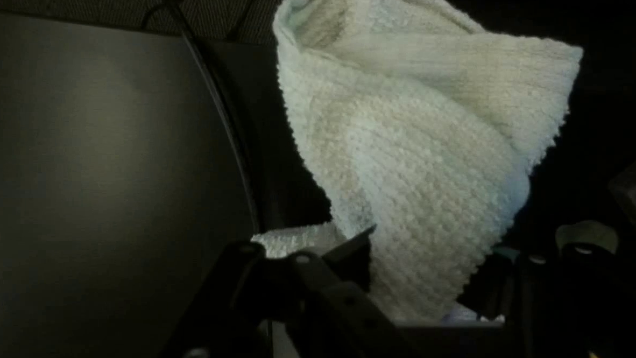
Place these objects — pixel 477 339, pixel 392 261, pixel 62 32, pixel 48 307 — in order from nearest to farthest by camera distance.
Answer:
pixel 477 339 < pixel 392 261 < pixel 62 32 < pixel 48 307

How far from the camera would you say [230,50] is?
0.305 meters

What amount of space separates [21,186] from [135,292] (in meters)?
0.132

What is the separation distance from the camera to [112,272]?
1.191 feet

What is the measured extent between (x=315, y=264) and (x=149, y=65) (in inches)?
10.18

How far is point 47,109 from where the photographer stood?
31.9cm

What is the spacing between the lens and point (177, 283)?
14.39 inches

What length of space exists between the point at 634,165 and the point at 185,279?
1.311ft

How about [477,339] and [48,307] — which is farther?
[48,307]

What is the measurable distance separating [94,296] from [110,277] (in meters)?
0.027

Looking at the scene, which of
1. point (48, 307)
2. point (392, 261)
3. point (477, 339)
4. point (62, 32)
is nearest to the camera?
point (477, 339)

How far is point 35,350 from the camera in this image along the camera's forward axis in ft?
1.278

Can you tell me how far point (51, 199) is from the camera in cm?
34.2

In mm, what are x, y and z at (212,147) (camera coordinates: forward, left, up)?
(326, 87, 26)

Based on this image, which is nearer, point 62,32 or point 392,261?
point 392,261

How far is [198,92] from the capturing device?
31.4cm

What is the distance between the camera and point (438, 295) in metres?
0.130

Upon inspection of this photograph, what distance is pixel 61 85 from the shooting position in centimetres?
31.3

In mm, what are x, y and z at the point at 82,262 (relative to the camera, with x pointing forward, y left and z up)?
(360, 213, -76)

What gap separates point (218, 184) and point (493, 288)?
25.4 cm

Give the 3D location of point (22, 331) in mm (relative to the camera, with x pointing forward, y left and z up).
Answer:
(383, 283, -146)

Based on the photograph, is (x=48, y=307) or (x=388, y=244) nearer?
(x=388, y=244)

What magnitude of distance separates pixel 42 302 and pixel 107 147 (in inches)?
6.73
